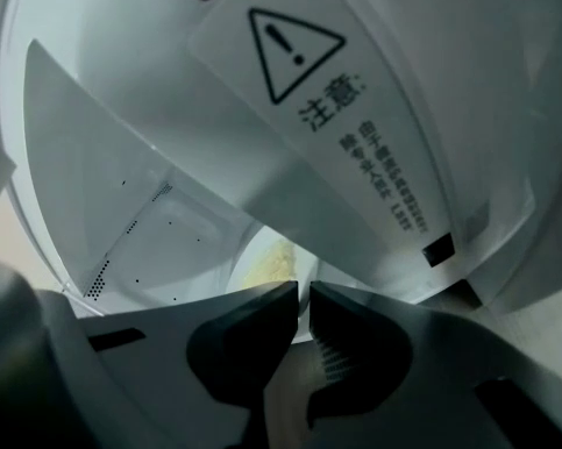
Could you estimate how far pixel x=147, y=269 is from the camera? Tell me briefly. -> Looking through the camera, pixel x=147, y=269 is about 0.264 meters away.
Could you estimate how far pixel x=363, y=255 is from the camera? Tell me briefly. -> Looking through the camera, pixel x=363, y=255 is about 0.060 meters away.
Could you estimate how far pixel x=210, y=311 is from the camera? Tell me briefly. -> Looking through the camera, pixel x=210, y=311 is about 0.074 meters away.
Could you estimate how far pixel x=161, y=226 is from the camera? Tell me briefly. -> Looking through the camera, pixel x=161, y=226 is about 0.317 meters away.
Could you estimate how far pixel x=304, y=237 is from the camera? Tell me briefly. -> Looking through the camera, pixel x=304, y=237 is about 0.055 meters away.
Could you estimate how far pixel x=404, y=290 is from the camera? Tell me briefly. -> Looking through the camera, pixel x=404, y=290 is about 0.084 meters away.
